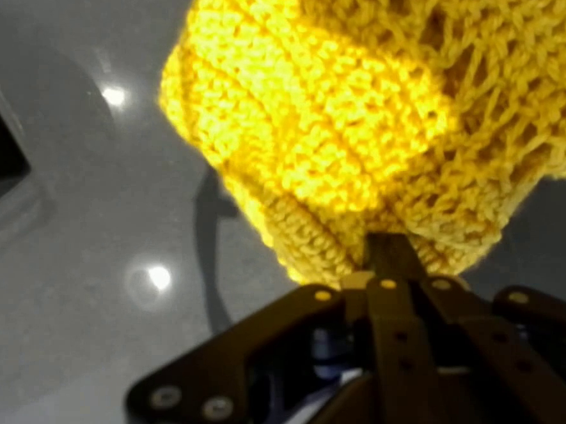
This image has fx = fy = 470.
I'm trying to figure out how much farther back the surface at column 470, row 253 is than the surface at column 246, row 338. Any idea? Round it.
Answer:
2 in.
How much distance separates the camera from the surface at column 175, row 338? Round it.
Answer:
10 in.
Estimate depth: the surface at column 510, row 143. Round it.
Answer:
5 in.
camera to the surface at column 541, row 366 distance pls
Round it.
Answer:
3 in.
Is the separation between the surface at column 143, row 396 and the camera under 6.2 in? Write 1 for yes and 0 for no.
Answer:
1
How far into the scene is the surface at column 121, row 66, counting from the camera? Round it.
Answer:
9 in.
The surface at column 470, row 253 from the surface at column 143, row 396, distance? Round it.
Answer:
4 in.
